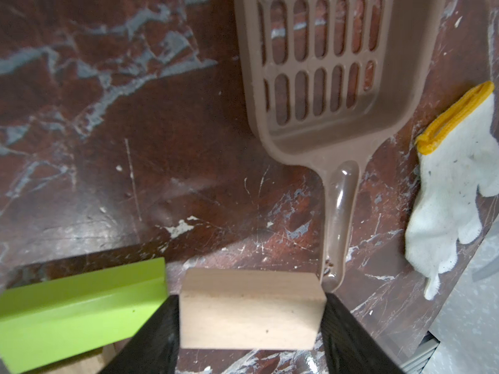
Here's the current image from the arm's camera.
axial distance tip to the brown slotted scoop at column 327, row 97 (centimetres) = 5.3
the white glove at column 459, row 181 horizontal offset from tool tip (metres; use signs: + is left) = -0.177
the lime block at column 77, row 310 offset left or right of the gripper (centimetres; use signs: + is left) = 7.0
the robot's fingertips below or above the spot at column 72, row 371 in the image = above
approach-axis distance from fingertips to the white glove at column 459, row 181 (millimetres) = 98
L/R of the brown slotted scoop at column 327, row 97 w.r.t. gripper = right
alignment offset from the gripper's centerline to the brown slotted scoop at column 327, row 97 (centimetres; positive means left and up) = (-3.9, 7.8)
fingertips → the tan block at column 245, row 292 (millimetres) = 15
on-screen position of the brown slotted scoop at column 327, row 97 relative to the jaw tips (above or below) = above
